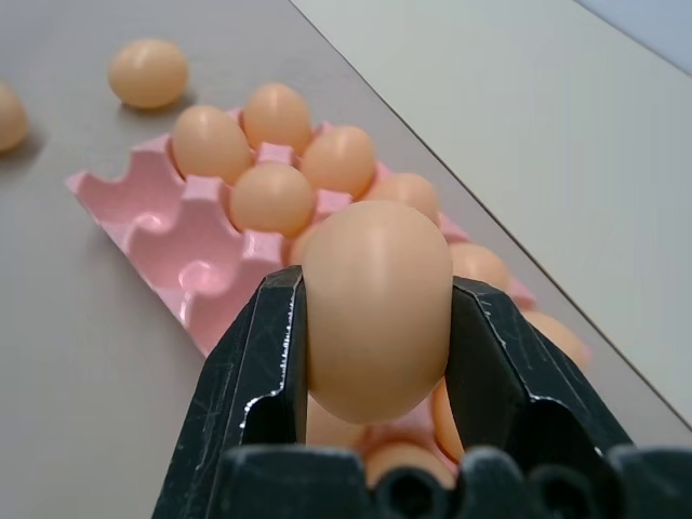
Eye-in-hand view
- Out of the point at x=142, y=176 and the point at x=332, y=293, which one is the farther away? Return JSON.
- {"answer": "point at x=142, y=176"}
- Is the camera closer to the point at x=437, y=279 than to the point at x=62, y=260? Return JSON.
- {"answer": true}
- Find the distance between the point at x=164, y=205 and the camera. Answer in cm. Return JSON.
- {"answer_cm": 21.1}
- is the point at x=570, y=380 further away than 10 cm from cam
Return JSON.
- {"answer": false}
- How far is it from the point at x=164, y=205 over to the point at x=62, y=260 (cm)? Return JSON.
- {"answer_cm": 5.3}
